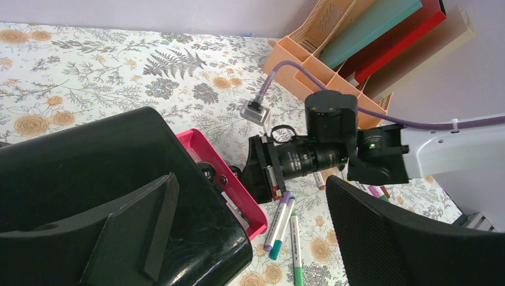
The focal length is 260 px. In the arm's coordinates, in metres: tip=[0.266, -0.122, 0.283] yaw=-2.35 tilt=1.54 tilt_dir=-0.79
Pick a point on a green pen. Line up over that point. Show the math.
Green pen: pixel (293, 220)
Going straight down, the gripper lands at: (210, 229)
Offset right in the picture: about 0.190 m
Offset up in the picture: about 0.103 m
Picture right, in the arm's axes = (cos(yaw), sin(yaw)) = (cos(-2.35), sin(-2.35)) = (-0.703, -0.711)
Picture up, in the arm's axes = (-sin(yaw), cos(yaw)) = (0.711, -0.703)
Move = offset right * picture right + offset up * picture up = 0.190 * (-0.703, -0.711) + 0.103 * (0.711, -0.703) = (-0.060, -0.207) m
New position = tip + move = (0.266, -0.122) + (-0.060, -0.207) = (0.206, -0.329) m
Distance to move = sqrt((-0.060)^2 + (-0.207)^2) = 0.216 m
Lined up already (within 0.02 m)? 0.216 >= 0.02, so no
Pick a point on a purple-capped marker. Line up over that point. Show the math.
Purple-capped marker: pixel (276, 223)
Going straight down, the gripper lands at: (210, 229)
Offset right in the picture: about 0.150 m
Offset up in the picture: about 0.090 m
Picture right, in the arm's axes = (cos(yaw), sin(yaw)) = (cos(-2.35), sin(-2.35)) = (-0.703, -0.711)
Picture up, in the arm's axes = (-sin(yaw), cos(yaw)) = (0.711, -0.703)
Move = offset right * picture right + offset up * picture up = 0.150 * (-0.703, -0.711) + 0.090 * (0.711, -0.703) = (-0.041, -0.170) m
New position = tip + move = (0.266, -0.122) + (-0.041, -0.170) = (0.225, -0.292) m
Distance to move = sqrt((-0.041)^2 + (-0.170)^2) = 0.175 m
Lined up already (within 0.02 m)? 0.175 >= 0.02, so no
